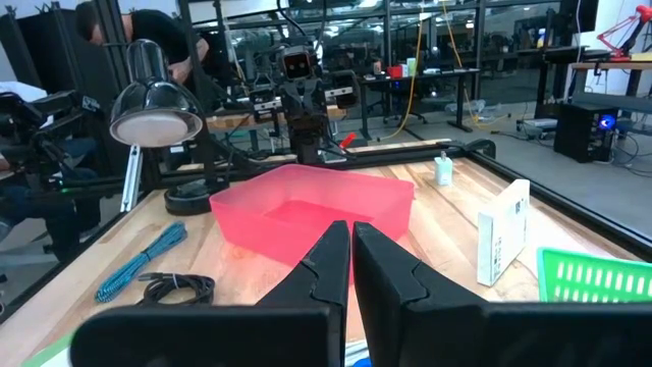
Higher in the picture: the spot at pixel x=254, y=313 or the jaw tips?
The jaw tips.

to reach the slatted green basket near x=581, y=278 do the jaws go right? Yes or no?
Yes.

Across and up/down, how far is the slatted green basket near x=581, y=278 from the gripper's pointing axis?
22.0 centimeters to the right, then 12.8 centimeters down.

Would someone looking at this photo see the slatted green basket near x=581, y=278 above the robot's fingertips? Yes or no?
No.

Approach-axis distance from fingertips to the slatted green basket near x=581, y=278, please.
Roughly 15.0 centimeters.

